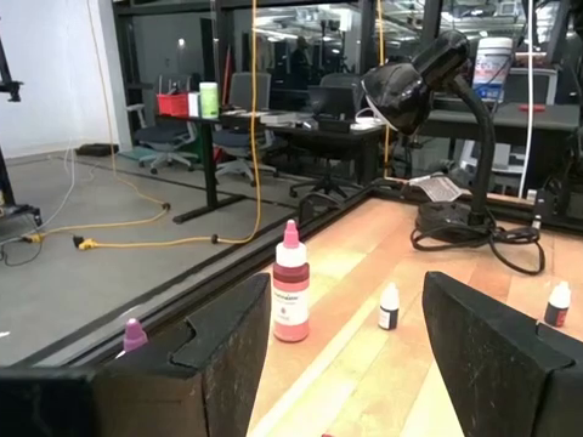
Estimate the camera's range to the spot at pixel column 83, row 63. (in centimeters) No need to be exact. 441 cm
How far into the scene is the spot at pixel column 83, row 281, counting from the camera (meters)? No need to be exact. 2.17 m
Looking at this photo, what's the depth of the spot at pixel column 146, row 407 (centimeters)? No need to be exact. 4 cm
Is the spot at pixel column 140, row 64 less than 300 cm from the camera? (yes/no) no
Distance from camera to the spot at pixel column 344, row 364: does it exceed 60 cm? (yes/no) no
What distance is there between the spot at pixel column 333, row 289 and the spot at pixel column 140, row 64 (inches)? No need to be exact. 186 in
